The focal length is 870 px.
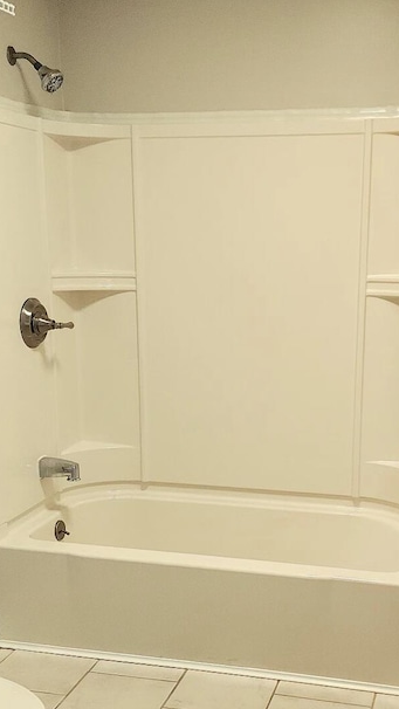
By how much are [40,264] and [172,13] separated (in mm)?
1059

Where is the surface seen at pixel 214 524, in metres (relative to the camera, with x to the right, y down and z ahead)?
(0.06, 0.70, 3.56)

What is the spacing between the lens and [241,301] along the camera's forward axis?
348cm

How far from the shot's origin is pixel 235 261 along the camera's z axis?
347 cm

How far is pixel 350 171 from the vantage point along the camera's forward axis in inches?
129

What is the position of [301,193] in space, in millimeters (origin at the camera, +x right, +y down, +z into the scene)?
(388, -604, 3359)

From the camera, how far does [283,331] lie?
343cm

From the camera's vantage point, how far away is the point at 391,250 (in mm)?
3271

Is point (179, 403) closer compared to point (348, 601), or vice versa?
point (348, 601)

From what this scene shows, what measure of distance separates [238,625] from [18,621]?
811mm

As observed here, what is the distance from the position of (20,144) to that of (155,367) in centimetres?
99

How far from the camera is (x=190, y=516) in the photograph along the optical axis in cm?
359

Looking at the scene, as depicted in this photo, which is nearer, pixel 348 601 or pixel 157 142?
pixel 348 601

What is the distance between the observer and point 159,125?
3.48m

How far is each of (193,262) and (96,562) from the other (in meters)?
1.27

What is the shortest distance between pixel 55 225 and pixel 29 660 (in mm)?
1654

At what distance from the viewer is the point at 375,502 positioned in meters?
3.37

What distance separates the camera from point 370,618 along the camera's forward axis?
2.63 metres

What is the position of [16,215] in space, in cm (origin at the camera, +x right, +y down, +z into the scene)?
(-65, -49, 322)

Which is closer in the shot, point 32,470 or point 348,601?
point 348,601

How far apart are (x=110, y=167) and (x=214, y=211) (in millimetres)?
452
